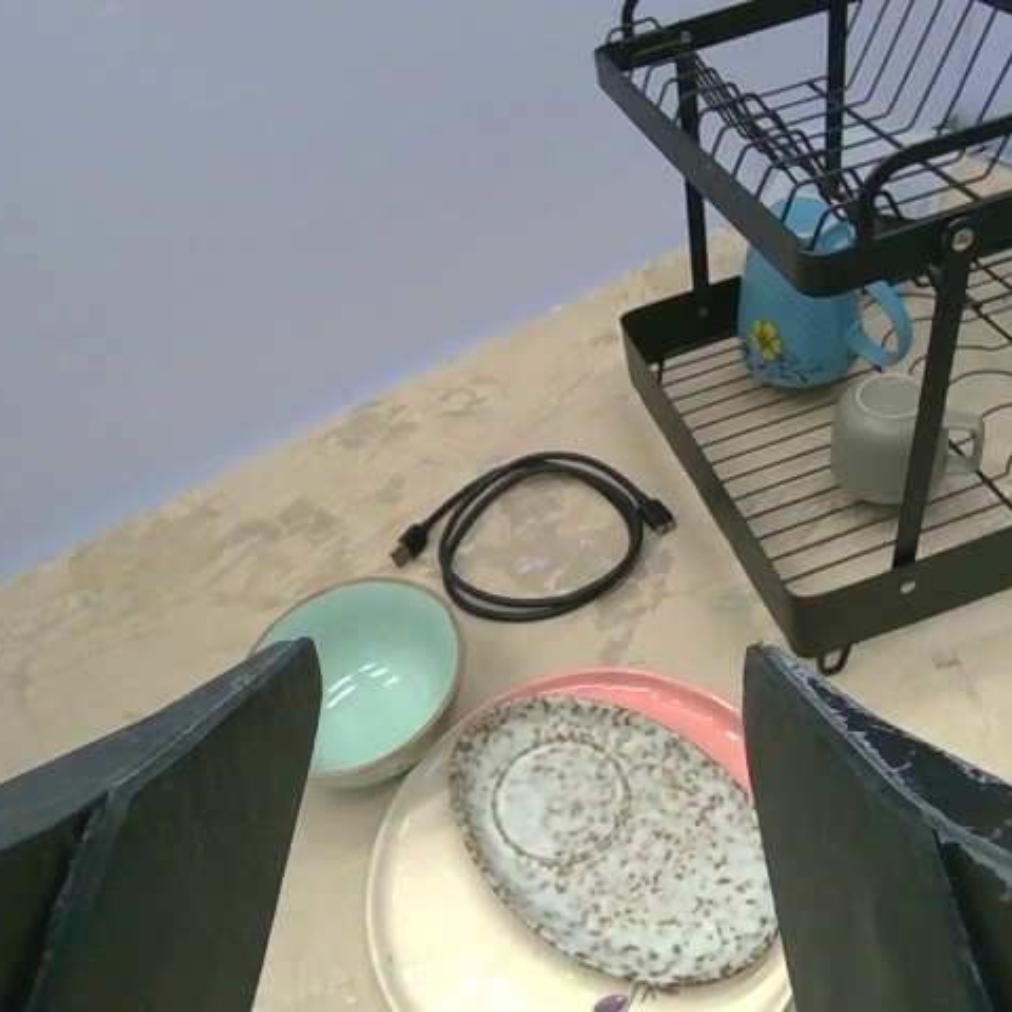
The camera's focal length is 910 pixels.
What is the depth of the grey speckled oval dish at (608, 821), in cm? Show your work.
Actual size ≈ 11.2 cm
Edges: (550, 941), (680, 736)
Size in the image = √((680 - 550)² + (941 - 736)²) = 243 px
Distance from the camera = focal length · actual size / size in the image = 910 · 11.2 / 243 = 41.9 cm
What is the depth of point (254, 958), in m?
0.12
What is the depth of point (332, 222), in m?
0.65
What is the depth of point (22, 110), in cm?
52.8
